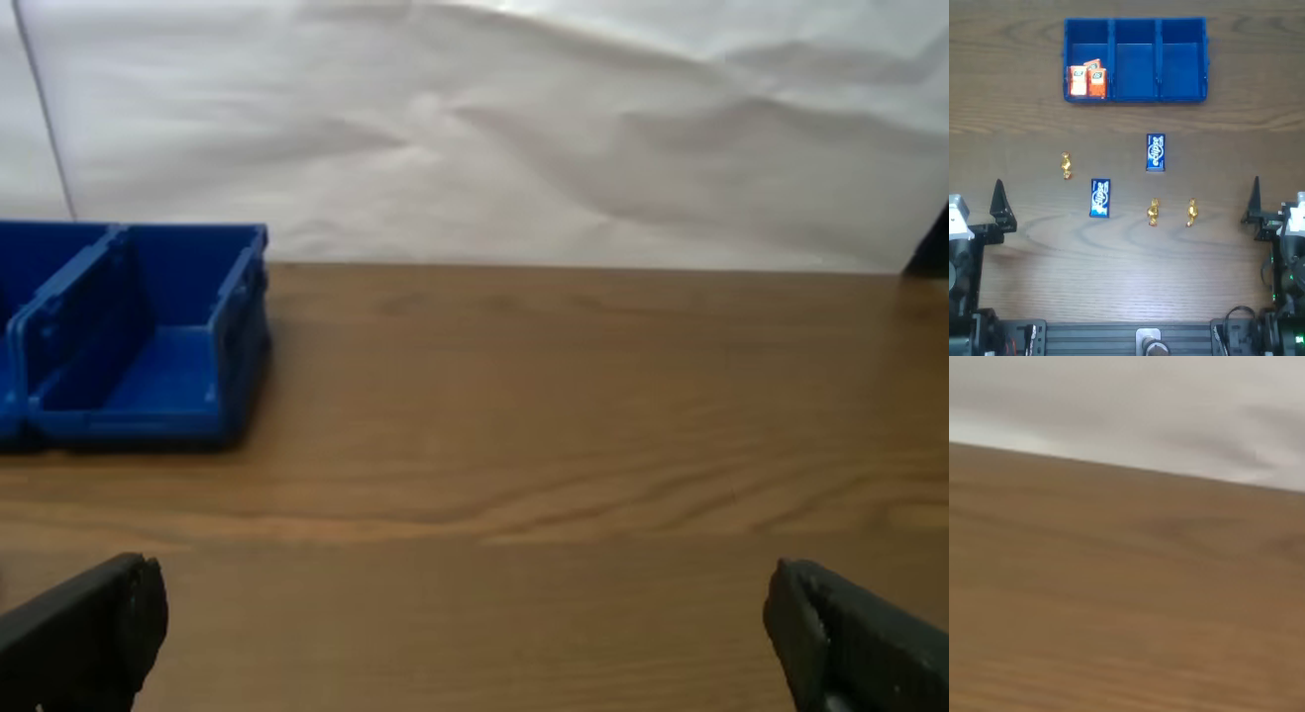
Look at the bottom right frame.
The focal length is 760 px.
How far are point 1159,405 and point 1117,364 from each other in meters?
0.044

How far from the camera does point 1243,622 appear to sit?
17.18 inches

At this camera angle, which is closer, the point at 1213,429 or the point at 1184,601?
the point at 1184,601

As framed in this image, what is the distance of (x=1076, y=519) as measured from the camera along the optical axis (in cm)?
53.1

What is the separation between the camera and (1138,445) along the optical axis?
23.64 inches

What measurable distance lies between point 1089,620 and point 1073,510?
13.5 centimetres

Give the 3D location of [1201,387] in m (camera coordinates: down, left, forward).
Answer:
(-0.108, -0.056, 0.571)

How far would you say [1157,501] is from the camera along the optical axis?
1.864 feet

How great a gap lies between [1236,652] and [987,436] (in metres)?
0.309

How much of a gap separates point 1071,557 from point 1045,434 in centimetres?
16.1

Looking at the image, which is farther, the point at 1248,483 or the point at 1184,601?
the point at 1248,483

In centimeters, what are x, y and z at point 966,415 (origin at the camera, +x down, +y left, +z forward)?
(-9.3, 12.7, 61.8)

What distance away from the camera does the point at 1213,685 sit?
382mm

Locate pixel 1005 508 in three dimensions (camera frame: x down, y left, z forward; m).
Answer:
(-0.017, 0.084, 0.535)

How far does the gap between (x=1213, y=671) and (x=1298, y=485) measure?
0.245 meters

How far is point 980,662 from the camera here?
38.3cm

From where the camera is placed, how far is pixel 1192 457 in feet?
1.955

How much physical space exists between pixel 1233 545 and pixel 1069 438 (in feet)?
0.563

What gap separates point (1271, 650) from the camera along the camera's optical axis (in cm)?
41.5

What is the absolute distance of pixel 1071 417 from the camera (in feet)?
1.975
